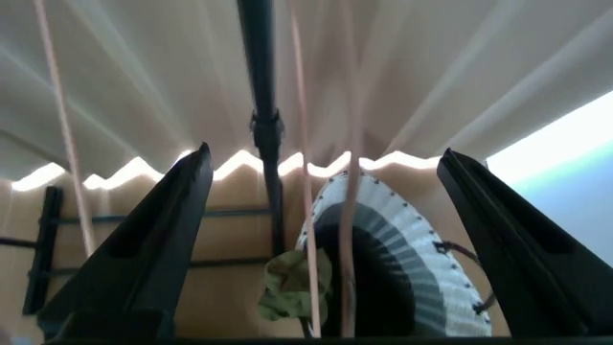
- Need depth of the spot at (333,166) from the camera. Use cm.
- roughly 110.5 cm
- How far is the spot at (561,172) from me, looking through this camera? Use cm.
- roughly 80.1 cm
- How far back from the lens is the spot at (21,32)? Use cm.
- roughly 41.8 cm
